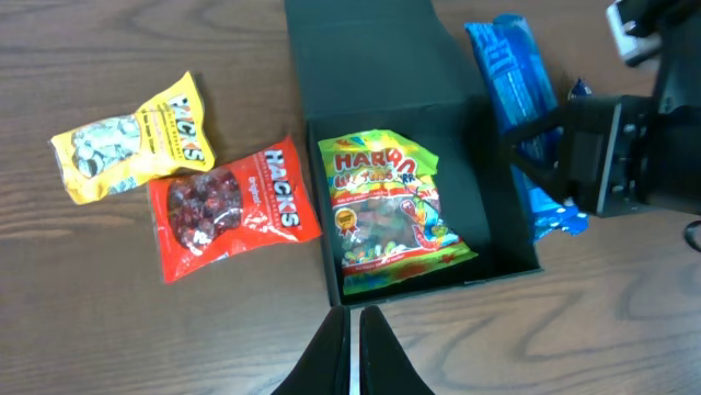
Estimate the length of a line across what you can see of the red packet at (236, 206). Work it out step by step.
Real size ≈ 15.4 cm
Edge pixels: (156, 231), (303, 187)
Size in the image = √((303 - 156)² + (231 - 187)²) = 153 px
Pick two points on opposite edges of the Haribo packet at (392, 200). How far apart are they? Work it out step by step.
Real size ≈ 16.1 cm
Edge pixels: (376, 130), (410, 276)
Size in the image = √((410 - 376)² + (276 - 130)²) = 150 px
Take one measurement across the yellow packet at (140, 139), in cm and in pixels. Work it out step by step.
Real size ≈ 15.1 cm
Edge pixels: (59, 165), (202, 120)
Size in the image = √((202 - 59)² + (165 - 120)²) = 150 px
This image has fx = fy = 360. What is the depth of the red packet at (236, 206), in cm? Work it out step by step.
Depth = focal length × real size / size in the image = 360 × 15.4 / 153 = 36.2 cm
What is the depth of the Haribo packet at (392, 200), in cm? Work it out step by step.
Depth = focal length × real size / size in the image = 360 × 16.1 / 150 = 38.6 cm
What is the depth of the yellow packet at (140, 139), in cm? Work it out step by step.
Depth = focal length × real size / size in the image = 360 × 15.1 / 150 = 36.2 cm
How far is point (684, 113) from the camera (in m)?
0.179
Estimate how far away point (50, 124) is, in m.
0.394
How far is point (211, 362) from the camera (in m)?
0.355
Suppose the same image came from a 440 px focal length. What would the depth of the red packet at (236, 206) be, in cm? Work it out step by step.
Depth = focal length × real size / size in the image = 440 × 15.4 / 153 = 44.3 cm
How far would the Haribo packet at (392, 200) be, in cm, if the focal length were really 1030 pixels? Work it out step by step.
Depth = focal length × real size / size in the image = 1030 × 16.1 / 150 = 110.6 cm
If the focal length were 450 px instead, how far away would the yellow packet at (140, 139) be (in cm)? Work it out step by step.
Depth = focal length × real size / size in the image = 450 × 15.1 / 150 = 45.3 cm
